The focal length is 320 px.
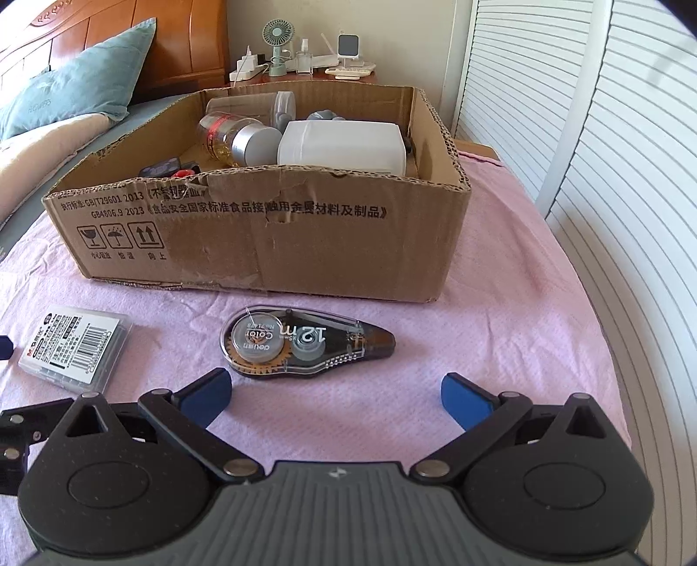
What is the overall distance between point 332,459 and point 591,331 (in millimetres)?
185

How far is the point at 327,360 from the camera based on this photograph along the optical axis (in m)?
0.15

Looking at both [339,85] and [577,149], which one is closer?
[339,85]

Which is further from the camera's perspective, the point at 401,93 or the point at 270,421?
the point at 401,93

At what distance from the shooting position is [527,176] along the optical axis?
0.61m

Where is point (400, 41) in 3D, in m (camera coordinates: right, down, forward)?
(0.235, -0.948, 0.900)

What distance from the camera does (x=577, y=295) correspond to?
0.19 m

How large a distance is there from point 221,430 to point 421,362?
4.09 inches

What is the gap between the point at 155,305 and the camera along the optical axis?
18.2 centimetres

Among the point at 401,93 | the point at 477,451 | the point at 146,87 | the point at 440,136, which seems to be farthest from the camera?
the point at 146,87

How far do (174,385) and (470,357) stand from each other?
156 mm

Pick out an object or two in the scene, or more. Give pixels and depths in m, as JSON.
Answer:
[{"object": "silver cap", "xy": [239, 138], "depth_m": 0.223}, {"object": "white plastic container", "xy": [342, 148], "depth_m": 0.194}]

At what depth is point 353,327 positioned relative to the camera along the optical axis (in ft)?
0.53

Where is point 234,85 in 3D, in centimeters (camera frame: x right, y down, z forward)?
(-31.8, -65.8, 80.7)

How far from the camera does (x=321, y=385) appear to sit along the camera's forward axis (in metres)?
0.15

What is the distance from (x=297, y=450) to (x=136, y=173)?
26.0 centimetres

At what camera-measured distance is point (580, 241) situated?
0.40 meters

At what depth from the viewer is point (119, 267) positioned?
0.18 m
